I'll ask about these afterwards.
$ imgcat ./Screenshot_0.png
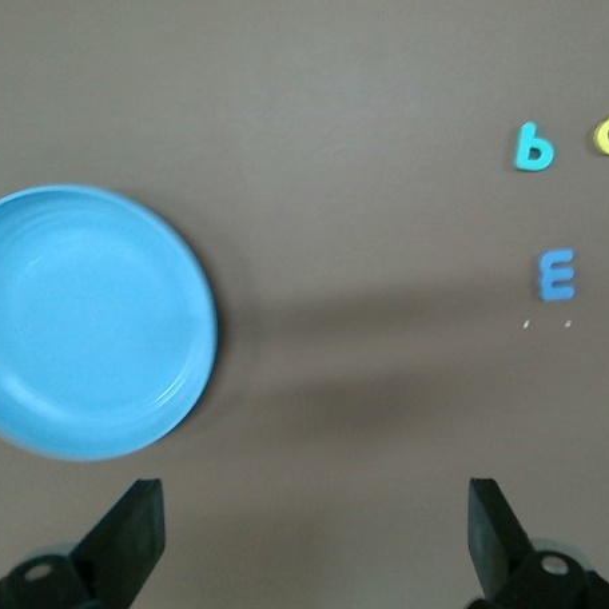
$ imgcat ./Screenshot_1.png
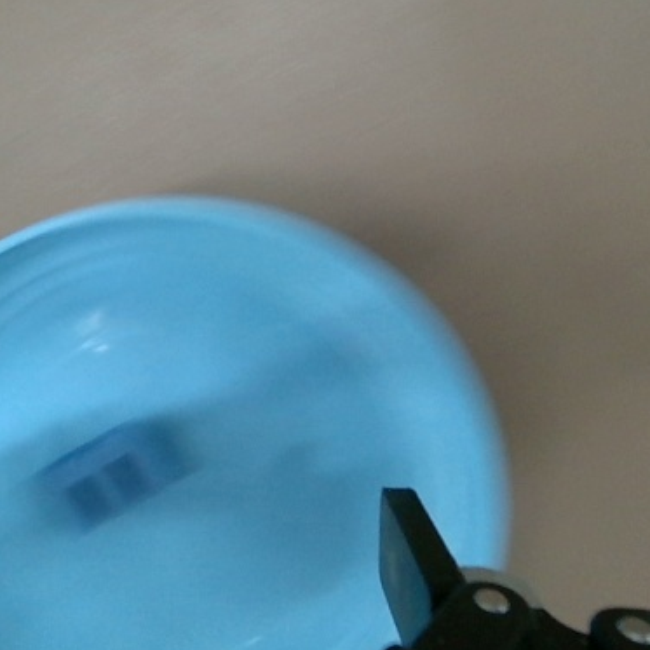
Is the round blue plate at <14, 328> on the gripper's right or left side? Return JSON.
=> {"answer": "left"}
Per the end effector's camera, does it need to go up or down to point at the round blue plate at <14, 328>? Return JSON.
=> {"answer": "up"}
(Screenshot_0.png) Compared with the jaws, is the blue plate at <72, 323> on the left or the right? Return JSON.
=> {"answer": "left"}
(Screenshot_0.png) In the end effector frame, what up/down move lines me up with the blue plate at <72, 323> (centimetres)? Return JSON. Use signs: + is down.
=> {"down_cm": -2.1}
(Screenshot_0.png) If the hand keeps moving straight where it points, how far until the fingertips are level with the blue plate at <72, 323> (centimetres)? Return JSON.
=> {"answer_cm": 21.8}
